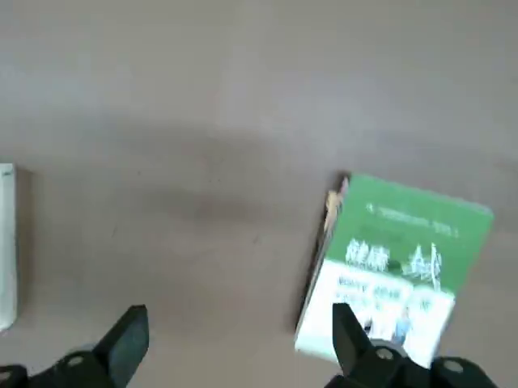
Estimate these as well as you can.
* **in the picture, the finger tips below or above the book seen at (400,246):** below
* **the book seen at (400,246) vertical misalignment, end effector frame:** down 3.3 cm
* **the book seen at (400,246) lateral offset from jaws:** right 17.7 cm
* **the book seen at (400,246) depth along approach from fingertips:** 22.0 cm
